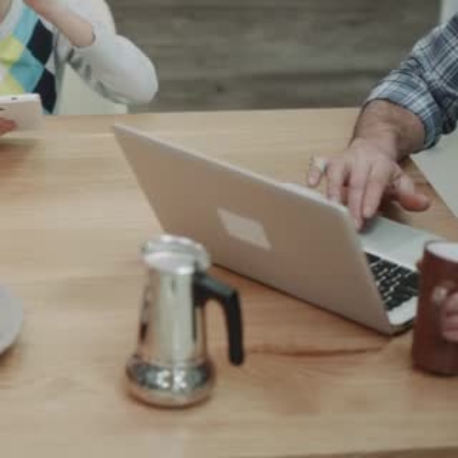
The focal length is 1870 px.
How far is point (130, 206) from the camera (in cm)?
227.3
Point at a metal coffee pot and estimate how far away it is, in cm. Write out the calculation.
Position in the image: (179, 325)
Edges: (172, 405), (185, 238)
Size in the image = √((185 − 172)² + (405 − 238)²) = 168 px
Physical size ≈ 16.4 cm
Distance = focal length × physical size / size in the image = 1870 × 16.4 / 168 = 182.5 cm
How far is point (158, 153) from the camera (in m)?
2.014
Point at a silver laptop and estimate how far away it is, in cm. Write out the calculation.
Position in the image: (281, 232)
Edges: (118, 140), (415, 298)
Size in the image = √((415 − 118)² + (298 − 140)²) = 336 px
Physical size ≈ 35.7 cm
Distance = focal length × physical size / size in the image = 1870 × 35.7 / 336 = 198.7 cm
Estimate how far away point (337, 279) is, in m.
1.934
